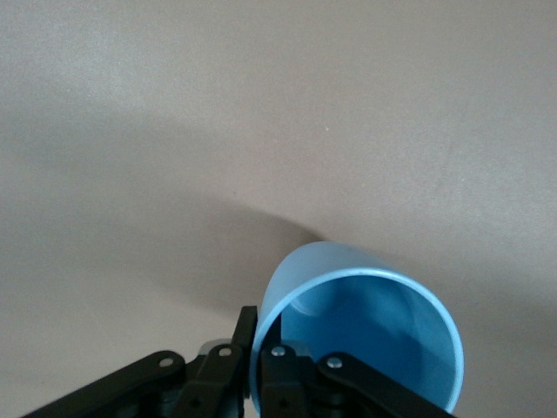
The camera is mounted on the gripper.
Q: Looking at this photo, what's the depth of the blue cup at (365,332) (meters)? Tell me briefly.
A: Measured from the camera, the blue cup at (365,332) is 0.200 m away.
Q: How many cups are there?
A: Just one
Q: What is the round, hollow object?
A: A cup
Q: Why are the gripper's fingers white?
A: They aren't white; they're black.
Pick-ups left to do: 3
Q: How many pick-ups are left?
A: There are 3 pick-ups left to do.
